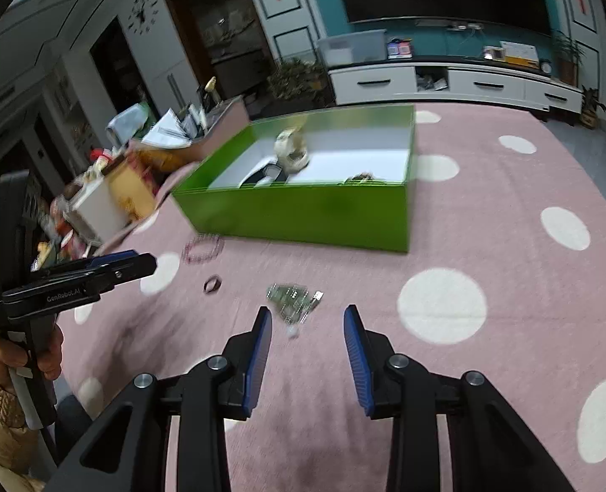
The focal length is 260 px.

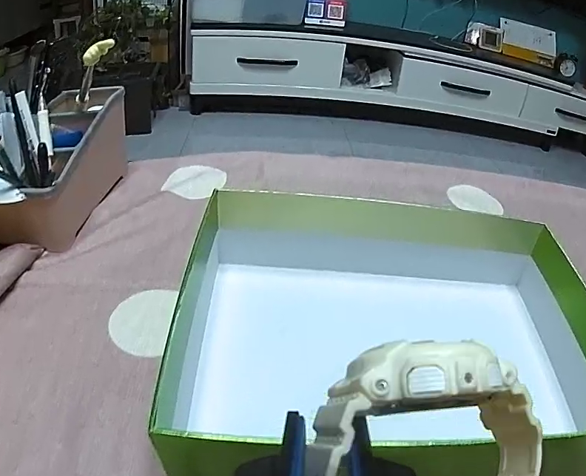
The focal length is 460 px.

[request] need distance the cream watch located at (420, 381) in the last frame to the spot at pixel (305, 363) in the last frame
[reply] About 214 millimetres, straight-line.
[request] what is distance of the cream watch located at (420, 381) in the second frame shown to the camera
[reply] Close to 95 millimetres.
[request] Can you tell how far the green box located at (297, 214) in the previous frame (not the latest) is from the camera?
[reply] Depth: 235 millimetres.
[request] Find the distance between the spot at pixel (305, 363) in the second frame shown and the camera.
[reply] That's 301 millimetres.
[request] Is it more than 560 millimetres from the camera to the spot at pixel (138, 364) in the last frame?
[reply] no
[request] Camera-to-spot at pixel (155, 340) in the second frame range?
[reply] It's 310 millimetres away.
